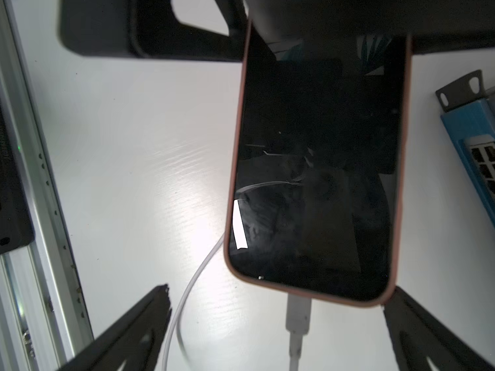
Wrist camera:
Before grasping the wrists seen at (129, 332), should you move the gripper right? nope
